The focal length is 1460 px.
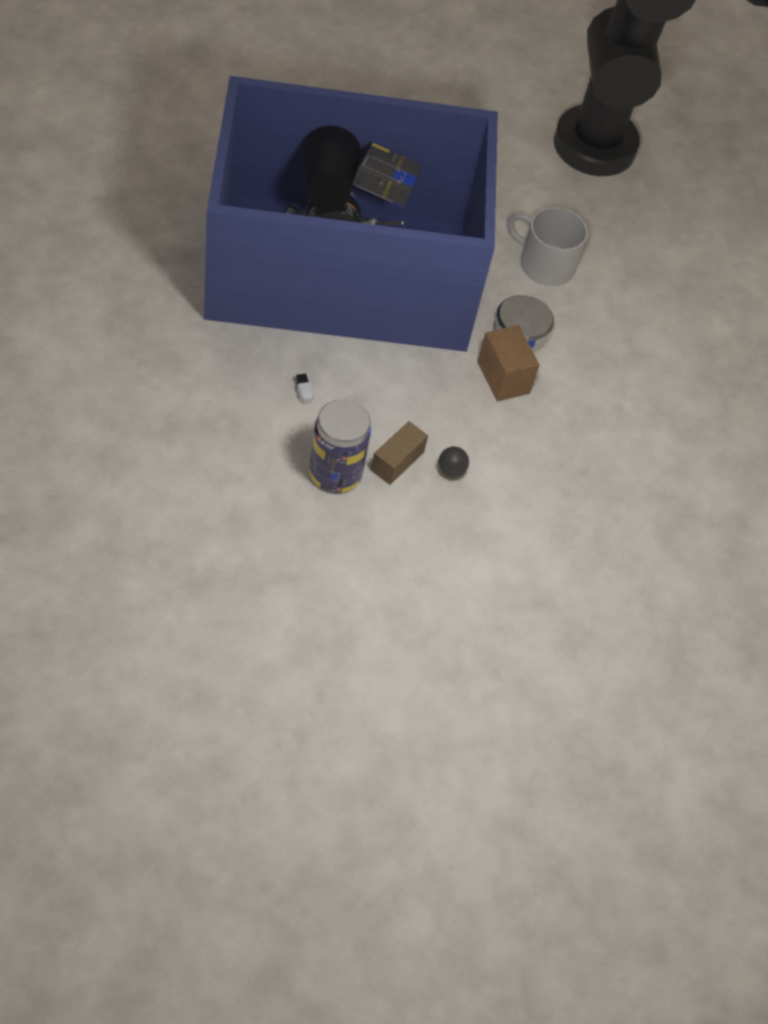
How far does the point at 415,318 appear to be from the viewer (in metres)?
2.06

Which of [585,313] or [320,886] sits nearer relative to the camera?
[320,886]

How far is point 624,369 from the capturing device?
212.9 cm

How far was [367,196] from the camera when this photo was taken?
2.20 metres

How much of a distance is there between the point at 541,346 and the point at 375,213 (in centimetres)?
34.1

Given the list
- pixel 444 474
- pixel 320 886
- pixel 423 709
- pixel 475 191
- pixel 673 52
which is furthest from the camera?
pixel 673 52

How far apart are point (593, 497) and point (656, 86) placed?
65.8cm

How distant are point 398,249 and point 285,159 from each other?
316 mm

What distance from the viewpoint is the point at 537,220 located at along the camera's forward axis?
85.88 inches

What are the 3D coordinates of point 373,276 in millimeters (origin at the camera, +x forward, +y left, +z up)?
(1987, 14, 320)

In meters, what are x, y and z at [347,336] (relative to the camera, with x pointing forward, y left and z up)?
(2.098, 0.052, 0.252)

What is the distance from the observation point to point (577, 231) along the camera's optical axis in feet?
7.18

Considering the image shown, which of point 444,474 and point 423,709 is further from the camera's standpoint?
point 444,474

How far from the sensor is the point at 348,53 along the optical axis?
242.1cm

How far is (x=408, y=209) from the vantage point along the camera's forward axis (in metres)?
2.22

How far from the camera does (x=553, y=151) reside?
2.35 metres

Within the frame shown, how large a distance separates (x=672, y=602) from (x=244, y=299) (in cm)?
71.9

